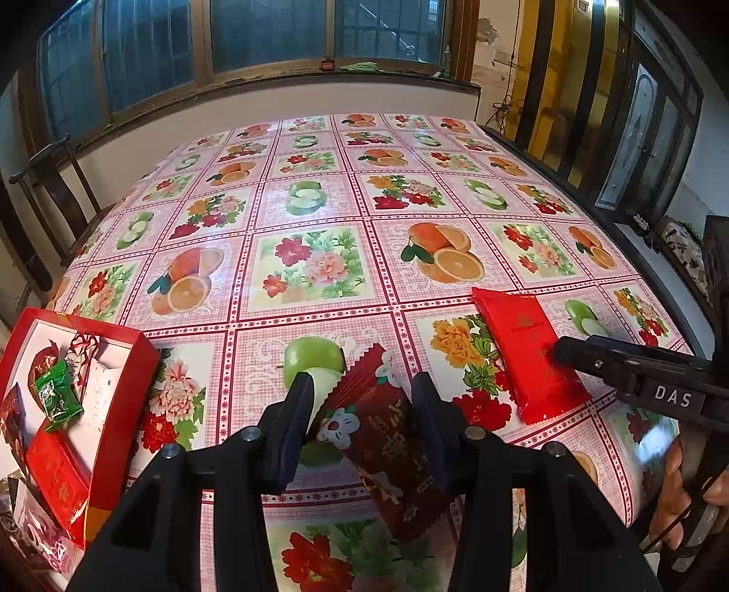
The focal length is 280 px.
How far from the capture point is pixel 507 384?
164 mm

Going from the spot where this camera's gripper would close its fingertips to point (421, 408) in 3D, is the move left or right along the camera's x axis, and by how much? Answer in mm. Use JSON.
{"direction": "right", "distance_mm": 23}

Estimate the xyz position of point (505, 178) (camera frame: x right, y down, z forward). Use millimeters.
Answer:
(242, -214, 391)

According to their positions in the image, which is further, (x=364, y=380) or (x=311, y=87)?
(x=311, y=87)

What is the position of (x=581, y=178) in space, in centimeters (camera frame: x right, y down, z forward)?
(119.2, -68.3, 104.2)

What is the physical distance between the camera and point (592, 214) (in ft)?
1.14

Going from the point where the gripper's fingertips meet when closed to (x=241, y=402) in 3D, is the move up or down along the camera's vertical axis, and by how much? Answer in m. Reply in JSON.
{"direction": "down", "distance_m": 0.025}

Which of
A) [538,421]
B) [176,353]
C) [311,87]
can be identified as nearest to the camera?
[538,421]

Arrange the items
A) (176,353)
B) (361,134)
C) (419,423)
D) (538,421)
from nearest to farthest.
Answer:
(419,423) < (538,421) < (176,353) < (361,134)

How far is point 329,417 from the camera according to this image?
0.11m

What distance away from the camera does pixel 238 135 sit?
0.50 metres

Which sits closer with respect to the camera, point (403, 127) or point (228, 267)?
point (228, 267)

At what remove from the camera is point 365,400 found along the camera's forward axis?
11.2cm

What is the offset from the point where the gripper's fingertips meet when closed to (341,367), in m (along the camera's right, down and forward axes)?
(-0.013, 0.005, 0.041)

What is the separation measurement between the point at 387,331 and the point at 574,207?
427 mm

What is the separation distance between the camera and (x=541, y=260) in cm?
25.2

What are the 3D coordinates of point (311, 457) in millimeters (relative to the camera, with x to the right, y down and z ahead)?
(-28, 83, 134)

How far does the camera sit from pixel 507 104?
1081 mm

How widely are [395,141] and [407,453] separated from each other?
51.8cm

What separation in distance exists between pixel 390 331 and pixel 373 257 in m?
0.08

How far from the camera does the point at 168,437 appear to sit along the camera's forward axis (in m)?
0.13

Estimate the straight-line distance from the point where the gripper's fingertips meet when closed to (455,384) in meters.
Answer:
0.07

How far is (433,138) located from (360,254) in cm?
41.8

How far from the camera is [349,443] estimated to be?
10.1cm

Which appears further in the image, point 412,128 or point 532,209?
point 412,128

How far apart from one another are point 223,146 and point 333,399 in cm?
57.2

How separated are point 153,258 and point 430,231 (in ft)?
0.97
